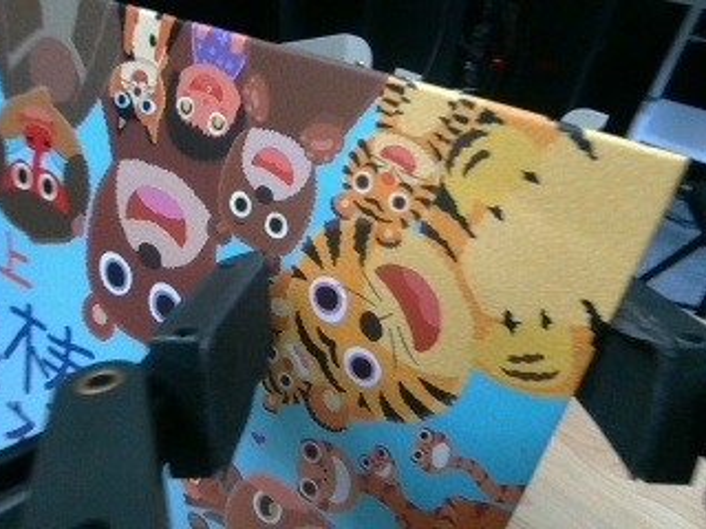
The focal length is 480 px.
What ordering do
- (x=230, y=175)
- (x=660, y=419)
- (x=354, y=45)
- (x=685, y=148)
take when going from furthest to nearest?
(x=685, y=148) > (x=354, y=45) > (x=230, y=175) > (x=660, y=419)

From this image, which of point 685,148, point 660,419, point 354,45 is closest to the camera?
point 660,419

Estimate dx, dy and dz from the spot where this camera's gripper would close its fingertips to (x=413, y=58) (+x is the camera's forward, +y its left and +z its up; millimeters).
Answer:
(1361, -177, 644)

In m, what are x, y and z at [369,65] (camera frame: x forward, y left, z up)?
(0.371, -0.013, 0.155)

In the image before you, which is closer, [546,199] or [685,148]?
[546,199]

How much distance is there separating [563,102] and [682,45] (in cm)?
34.8

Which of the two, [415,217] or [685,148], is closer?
[415,217]

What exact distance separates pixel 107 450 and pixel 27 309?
11.1cm

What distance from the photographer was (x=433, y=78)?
4.884ft

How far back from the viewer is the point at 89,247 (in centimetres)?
11.6

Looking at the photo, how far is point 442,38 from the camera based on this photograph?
1.401 m

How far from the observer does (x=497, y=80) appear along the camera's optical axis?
191.1cm

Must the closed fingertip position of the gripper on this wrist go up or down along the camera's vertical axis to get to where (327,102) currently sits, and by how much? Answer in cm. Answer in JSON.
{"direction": "up", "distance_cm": 3.3}

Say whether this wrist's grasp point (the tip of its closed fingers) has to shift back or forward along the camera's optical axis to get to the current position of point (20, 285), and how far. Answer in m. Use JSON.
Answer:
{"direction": "forward", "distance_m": 0.025}

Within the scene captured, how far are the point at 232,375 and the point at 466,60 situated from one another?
6.258 ft

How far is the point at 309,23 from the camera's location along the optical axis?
158.7 cm

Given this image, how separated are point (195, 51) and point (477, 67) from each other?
190.5cm

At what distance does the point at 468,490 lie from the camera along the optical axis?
0.084 m

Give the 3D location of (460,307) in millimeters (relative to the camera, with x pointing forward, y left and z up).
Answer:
(76, -17, -7)

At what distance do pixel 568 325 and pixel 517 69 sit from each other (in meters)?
2.090

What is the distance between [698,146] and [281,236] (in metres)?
1.840

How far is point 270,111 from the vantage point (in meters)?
0.084

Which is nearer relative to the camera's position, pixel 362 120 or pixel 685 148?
pixel 362 120

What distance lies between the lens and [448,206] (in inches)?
2.90

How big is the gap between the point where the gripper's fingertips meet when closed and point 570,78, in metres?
1.608

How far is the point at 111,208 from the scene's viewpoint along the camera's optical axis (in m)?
0.107

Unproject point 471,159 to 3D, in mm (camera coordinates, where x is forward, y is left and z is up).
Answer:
(71, -18, 16)
